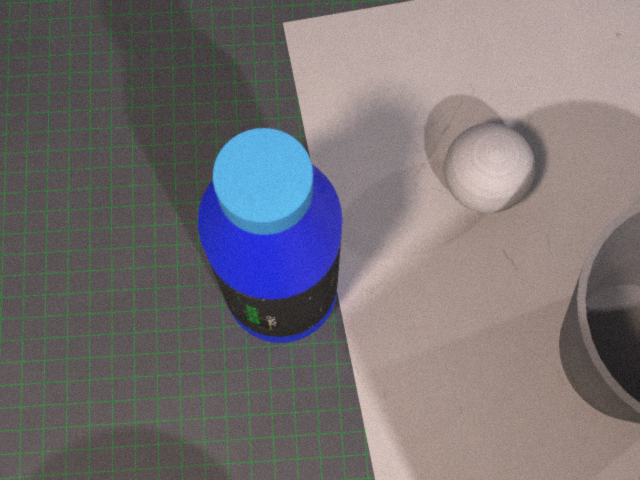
With the bottle near (x=272, y=235) set to zero depth, the ball near (x=489, y=168) sits at ten centimetres.
The vector from the ball near (x=489, y=168) to the bottle near (x=272, y=235) has a length of fourteen centimetres.
From where the picture was taken, pixel (x=625, y=339) is about forty-two centimetres away.
In this image, the depth of pixel (x=29, y=435) is roughly forty-one centimetres.
The distance from the camera to pixel (x=100, y=181) comes out to forty-five centimetres.
From the viewpoint of this photo, pixel (x=299, y=316) is thirty-eight centimetres away.
The camera sees pixel (x=194, y=344) at a depth of forty-two centimetres.
The distance from the camera to pixel (x=195, y=296) comes out to forty-three centimetres.
